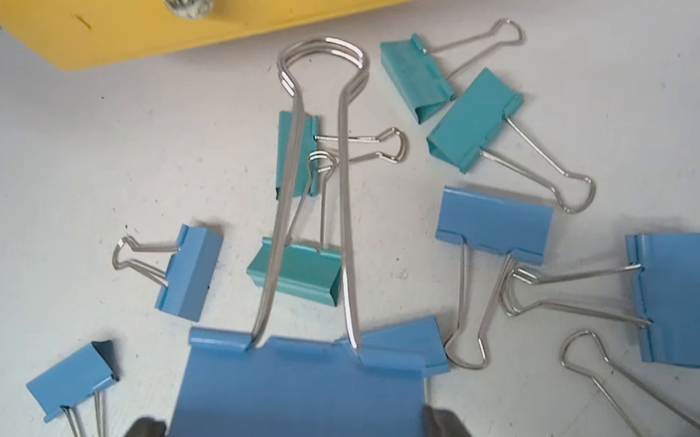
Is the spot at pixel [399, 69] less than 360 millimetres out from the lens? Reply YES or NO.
YES.
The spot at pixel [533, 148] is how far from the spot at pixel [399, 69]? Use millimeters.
78
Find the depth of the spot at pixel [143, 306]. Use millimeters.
272
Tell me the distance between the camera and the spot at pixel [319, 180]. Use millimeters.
275
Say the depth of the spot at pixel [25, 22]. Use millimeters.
186
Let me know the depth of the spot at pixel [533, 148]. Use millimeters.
262
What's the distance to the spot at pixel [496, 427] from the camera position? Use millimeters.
229
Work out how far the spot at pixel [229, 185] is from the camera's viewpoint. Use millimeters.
285
